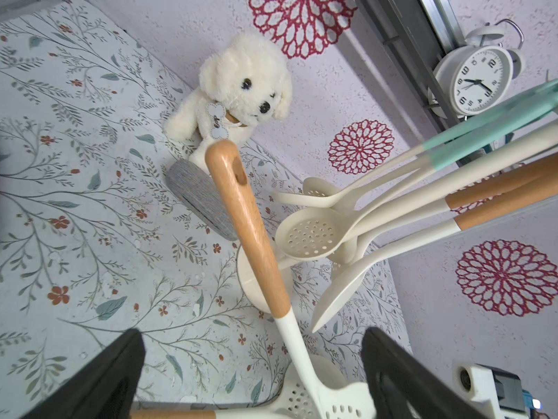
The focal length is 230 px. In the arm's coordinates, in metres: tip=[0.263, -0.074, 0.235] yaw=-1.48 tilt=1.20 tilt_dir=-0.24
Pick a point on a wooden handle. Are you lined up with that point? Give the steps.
Wooden handle: at (520, 199)
Spot straight below the gripper: (115, 367)
Offset right in the picture ≈ 0.228 m
Offset up in the picture ≈ 0.115 m
Picture right, in the arm's axes = (cos(yaw), sin(yaw)) = (cos(-1.48), sin(-1.48)) = (0.091, -0.996)
Picture up, in the arm's axes = (-sin(yaw), cos(yaw)) = (0.996, 0.091)
Move = offset right × picture right + offset up × picture up = 0.228 × (0.091, -0.996) + 0.115 × (0.996, 0.091) = (0.135, -0.217) m
Target = tip + move = (0.263, -0.074) + (0.135, -0.217) = (0.398, -0.291) m
Length of the move = √(0.135² + (-0.217)²) = 0.256 m
Lined up (within 0.02 m)? 0.256 ≥ 0.02, so no
